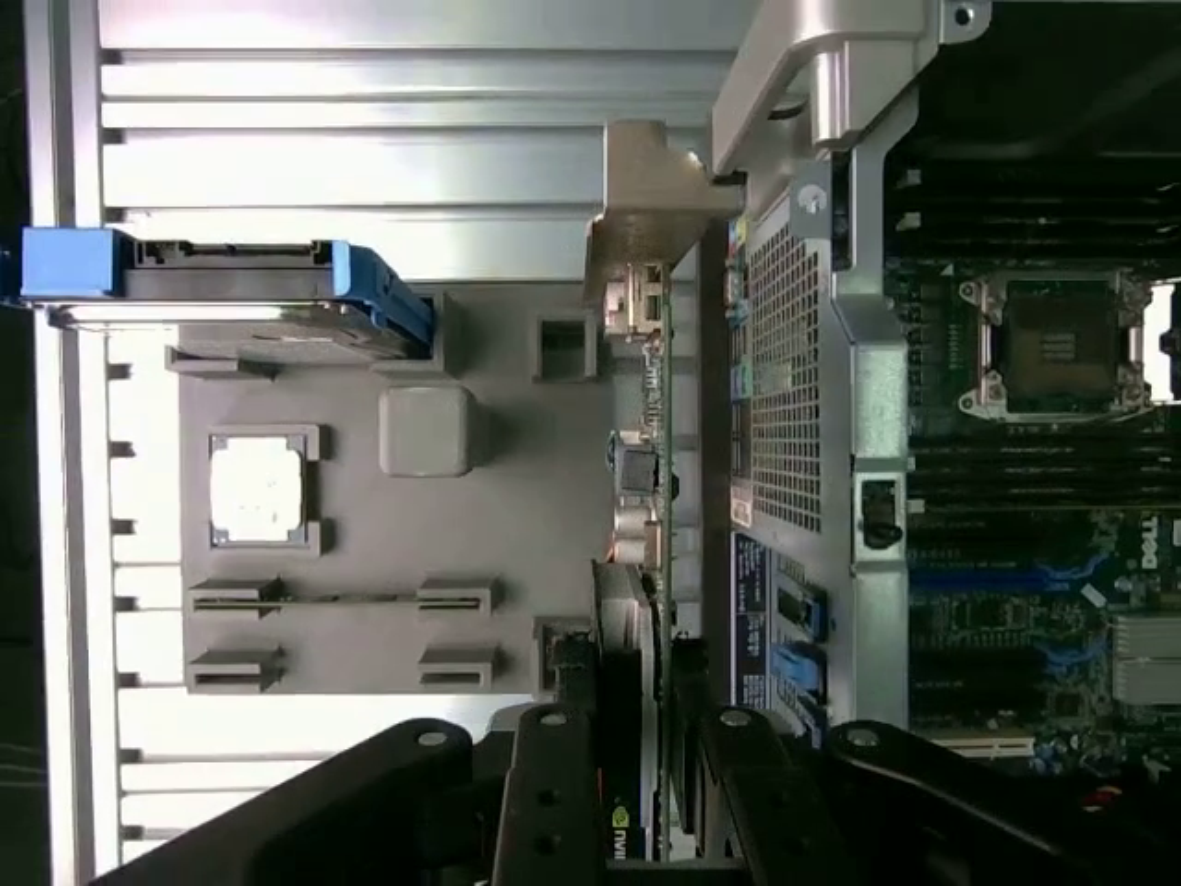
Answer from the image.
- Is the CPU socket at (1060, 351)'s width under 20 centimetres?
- yep
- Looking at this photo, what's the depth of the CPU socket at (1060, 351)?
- 35.8 centimetres
